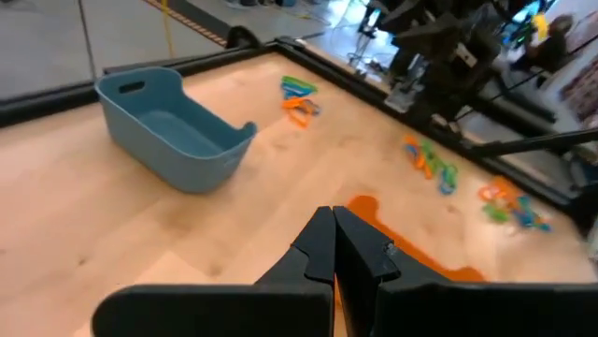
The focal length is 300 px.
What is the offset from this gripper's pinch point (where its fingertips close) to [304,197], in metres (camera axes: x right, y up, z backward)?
(-0.007, -0.012, -0.261)

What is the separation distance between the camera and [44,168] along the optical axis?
0.892 feet

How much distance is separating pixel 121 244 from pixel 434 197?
42.9 centimetres

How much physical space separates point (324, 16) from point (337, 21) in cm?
21.6

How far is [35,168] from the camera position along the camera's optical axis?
0.269m

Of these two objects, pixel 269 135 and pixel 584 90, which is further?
pixel 584 90

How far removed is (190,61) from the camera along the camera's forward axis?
49.3 cm

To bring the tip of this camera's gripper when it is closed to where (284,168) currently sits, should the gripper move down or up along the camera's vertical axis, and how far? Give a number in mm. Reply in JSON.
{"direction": "up", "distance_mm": 24}

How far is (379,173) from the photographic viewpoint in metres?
0.474

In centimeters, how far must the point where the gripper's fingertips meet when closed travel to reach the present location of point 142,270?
19.5

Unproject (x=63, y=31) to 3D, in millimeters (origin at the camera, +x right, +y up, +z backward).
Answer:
(-1656, 973, -2082)

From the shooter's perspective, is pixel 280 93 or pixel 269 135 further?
pixel 280 93

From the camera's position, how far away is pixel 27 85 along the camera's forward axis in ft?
5.165

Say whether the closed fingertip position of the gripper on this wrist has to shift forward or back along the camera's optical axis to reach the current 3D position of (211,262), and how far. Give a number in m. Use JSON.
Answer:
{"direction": "forward", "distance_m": 0.154}

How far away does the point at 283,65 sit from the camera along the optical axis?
660mm

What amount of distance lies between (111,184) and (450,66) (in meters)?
0.428

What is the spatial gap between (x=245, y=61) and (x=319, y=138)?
0.819 feet

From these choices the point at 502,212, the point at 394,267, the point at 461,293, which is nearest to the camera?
the point at 461,293

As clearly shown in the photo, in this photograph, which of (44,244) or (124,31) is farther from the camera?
(124,31)

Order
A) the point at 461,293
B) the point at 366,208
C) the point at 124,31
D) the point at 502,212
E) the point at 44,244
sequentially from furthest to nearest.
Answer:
1. the point at 124,31
2. the point at 502,212
3. the point at 366,208
4. the point at 44,244
5. the point at 461,293

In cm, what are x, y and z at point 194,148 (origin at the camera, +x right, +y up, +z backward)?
(-12.7, 2.8, -36.0)

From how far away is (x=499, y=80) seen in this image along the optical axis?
923 mm

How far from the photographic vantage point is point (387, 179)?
46.7cm

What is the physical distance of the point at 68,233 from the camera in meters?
0.238

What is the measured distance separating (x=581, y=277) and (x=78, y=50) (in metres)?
2.614

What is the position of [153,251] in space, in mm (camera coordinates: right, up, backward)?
(-124, -67, -252)

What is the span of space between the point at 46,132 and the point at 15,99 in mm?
44
